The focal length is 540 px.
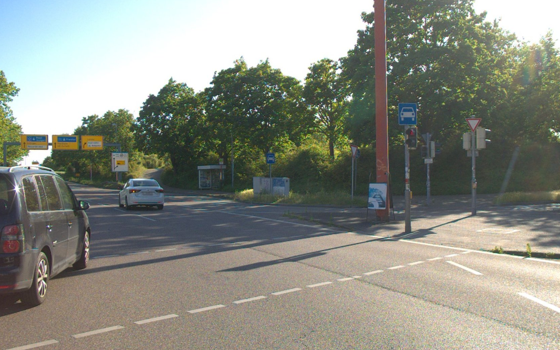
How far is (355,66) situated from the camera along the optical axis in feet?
118

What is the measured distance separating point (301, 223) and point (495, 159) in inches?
987

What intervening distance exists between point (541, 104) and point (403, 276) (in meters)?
31.5

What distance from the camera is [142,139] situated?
64312 mm

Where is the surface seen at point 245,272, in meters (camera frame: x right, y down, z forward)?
(-0.55, 1.49, 8.72)

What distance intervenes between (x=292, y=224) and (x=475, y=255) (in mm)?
7838

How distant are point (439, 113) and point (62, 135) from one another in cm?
5880

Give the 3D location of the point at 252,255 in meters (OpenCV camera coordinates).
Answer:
(-0.54, 1.49, 10.54)

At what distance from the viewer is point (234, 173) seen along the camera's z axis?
51.2 m

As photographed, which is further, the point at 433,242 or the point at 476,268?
the point at 433,242

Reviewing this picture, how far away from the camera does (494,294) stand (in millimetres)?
7043

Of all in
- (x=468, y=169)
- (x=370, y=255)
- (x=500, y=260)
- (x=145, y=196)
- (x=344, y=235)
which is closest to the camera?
(x=500, y=260)

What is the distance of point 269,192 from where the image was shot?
32208mm

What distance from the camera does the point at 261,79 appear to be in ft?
165

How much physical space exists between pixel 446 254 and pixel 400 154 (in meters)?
28.0

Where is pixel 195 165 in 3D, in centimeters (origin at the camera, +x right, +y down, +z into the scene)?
(-1015, -112, 6500)

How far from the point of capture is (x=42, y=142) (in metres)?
75.2

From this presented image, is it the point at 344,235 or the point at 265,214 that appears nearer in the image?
the point at 344,235

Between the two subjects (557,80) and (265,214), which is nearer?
(265,214)

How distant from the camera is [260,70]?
4674 cm

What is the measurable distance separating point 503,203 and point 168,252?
19454 mm

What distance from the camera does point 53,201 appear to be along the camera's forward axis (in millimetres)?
7090

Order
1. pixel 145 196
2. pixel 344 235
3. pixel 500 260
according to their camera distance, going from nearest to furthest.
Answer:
pixel 500 260 < pixel 344 235 < pixel 145 196
